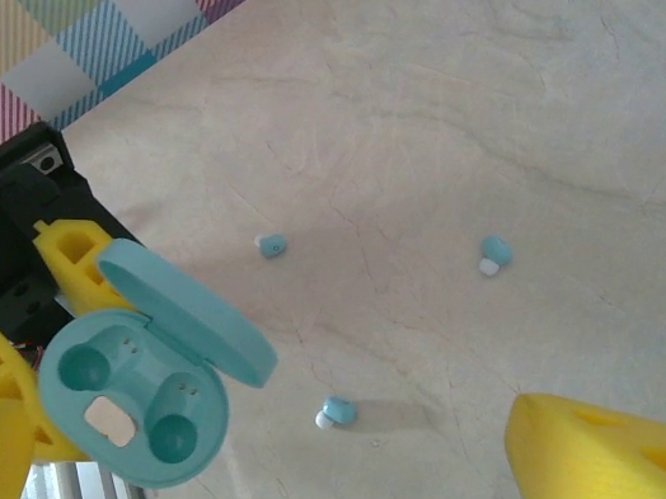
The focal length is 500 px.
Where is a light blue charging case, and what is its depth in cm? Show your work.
Location: (151, 361)
Edge pixels: (71, 321), (227, 425)
Span in pixels = √((227 - 71)² + (425 - 321)²) = 187 px
True span ≈ 5.6 cm
Distance = focal length · true span / span in pixels = 500 · 5.6 / 187 = 15.0 cm
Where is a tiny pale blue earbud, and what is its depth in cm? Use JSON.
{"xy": [272, 245], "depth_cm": 41.8}
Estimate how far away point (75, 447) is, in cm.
14.0
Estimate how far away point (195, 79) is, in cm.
58.2
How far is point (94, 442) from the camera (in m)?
0.138
